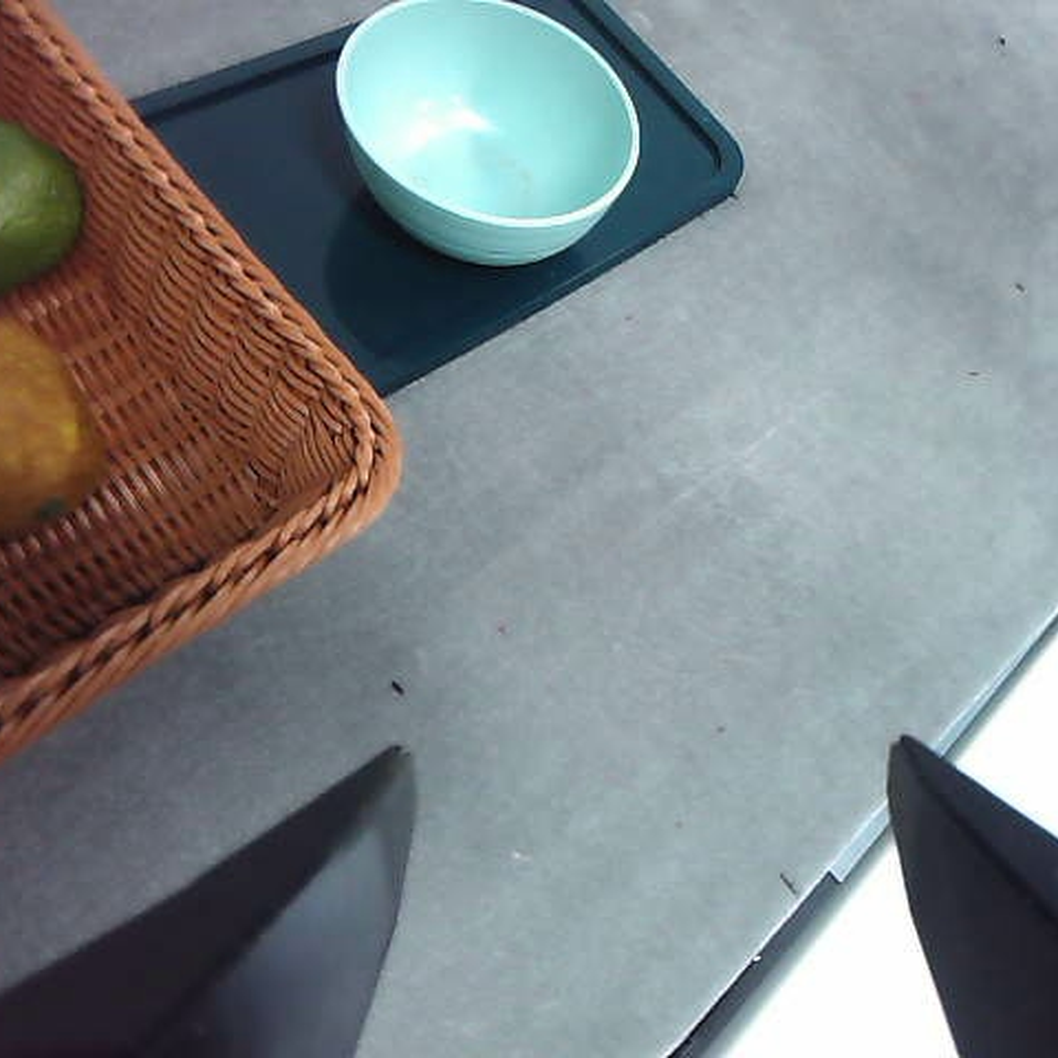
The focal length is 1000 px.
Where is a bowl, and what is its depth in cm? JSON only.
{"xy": [488, 131], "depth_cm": 45.9}
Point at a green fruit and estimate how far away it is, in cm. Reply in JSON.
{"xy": [1, 203], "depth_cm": 32.4}
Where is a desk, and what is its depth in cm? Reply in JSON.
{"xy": [772, 508], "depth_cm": 43.5}
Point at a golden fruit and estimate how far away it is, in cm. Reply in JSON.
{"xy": [5, 426], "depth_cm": 29.7}
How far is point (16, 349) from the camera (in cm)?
31.1
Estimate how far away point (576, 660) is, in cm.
37.9
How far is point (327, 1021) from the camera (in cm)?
9.7
